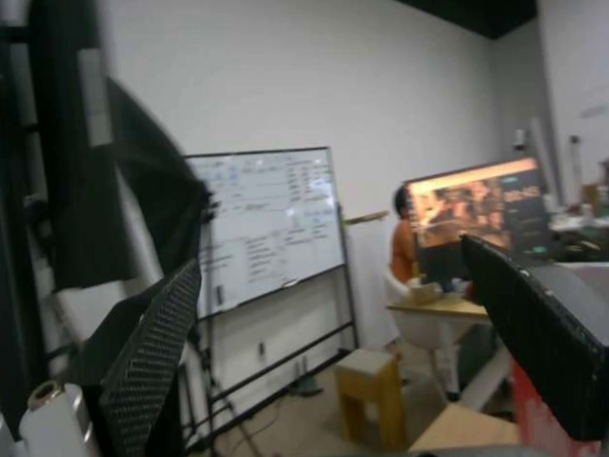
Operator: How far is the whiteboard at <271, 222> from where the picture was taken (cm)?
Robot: Roughly 250.3 cm from the viewpoint.
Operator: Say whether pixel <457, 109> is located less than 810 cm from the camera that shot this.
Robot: Yes
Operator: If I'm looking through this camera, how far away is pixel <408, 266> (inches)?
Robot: Depth: 85.1 in.
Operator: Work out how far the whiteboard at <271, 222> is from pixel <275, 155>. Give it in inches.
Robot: Around 16.5 in.
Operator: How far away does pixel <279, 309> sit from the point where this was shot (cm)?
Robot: It's 275.5 cm away.
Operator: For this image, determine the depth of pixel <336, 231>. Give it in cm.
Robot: Roughly 296.5 cm from the viewpoint.
